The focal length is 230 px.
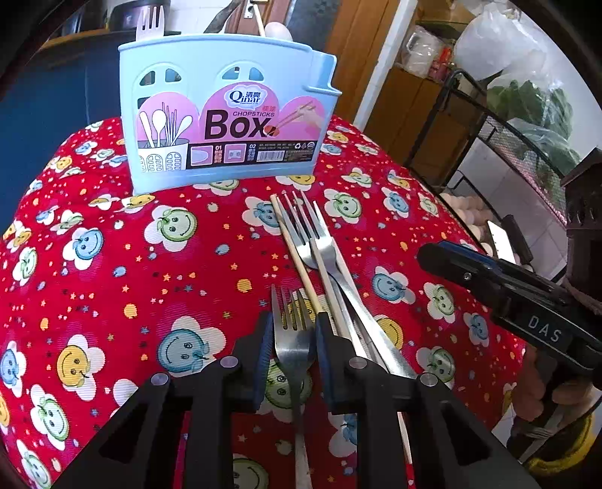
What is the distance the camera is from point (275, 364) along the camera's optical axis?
11.2 centimetres

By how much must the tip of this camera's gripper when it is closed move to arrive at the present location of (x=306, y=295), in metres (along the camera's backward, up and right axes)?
(-0.014, 0.011, 0.007)

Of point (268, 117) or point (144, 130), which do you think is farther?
point (268, 117)

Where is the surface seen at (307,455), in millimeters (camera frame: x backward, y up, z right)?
(-84, -98, 6)

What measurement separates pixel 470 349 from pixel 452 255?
9.5 cm

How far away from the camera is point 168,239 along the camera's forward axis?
140mm

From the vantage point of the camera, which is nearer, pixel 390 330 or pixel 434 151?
pixel 390 330

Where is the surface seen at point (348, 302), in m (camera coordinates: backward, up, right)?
(-0.145, -0.029, 0.034)

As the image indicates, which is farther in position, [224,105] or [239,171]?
[239,171]

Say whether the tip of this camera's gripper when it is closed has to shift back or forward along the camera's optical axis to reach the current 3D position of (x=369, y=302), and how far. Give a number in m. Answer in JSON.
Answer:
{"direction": "forward", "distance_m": 0.021}

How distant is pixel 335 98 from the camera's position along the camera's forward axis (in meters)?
0.17

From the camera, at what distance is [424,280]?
0.574ft

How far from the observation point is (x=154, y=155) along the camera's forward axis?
0.15m

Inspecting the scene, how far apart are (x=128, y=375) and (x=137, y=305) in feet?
0.14

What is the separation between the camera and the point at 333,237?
0.609ft

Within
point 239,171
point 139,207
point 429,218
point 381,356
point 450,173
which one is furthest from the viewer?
point 450,173

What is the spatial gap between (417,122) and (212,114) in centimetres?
96.3

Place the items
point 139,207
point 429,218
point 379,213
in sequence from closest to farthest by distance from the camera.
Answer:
point 139,207, point 379,213, point 429,218

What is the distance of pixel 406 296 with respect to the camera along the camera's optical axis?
160mm

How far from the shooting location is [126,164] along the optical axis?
196 millimetres

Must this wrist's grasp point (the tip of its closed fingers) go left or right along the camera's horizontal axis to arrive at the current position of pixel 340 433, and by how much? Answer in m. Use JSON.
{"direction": "right", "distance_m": 0.023}

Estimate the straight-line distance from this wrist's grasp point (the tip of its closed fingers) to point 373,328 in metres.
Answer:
0.05

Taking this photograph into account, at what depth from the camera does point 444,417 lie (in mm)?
50

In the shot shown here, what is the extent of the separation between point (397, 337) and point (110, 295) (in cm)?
18.7

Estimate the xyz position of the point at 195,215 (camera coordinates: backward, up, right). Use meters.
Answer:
(-0.153, 0.030, -0.072)

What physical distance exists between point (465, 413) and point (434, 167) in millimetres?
871

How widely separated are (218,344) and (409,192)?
269 millimetres
